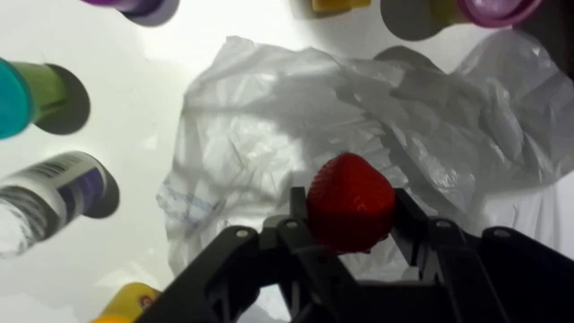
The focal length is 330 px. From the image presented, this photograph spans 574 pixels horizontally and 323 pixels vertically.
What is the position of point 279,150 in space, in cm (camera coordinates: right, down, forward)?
(-0.6, -1.0, 24.6)

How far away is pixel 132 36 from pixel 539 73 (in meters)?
0.288

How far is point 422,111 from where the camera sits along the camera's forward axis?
23.3 centimetres

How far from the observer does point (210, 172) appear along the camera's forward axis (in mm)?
249

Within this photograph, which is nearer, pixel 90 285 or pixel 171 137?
pixel 171 137

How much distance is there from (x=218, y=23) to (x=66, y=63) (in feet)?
0.379

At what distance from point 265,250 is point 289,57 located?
0.164 metres

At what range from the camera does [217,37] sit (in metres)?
0.238

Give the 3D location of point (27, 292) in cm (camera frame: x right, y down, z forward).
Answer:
(-23.8, 11.8, 30.1)

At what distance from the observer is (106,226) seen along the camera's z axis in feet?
0.925

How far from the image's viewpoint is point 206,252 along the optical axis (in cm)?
10.7

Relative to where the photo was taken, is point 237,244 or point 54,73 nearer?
point 237,244

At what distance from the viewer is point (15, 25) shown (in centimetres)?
23.2

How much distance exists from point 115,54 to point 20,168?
0.404 ft

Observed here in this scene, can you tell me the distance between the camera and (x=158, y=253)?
29.2 centimetres

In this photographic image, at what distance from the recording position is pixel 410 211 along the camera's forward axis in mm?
140

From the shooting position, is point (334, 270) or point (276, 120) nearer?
point (334, 270)

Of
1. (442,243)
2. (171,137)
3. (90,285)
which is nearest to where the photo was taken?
(442,243)

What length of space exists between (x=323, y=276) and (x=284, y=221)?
0.041 meters

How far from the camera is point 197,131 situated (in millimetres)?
247

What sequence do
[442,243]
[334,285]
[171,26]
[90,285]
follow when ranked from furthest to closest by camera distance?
[90,285], [171,26], [442,243], [334,285]

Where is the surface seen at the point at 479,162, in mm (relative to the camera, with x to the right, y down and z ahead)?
(136, -1, 235)

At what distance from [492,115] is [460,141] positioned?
0.027 metres
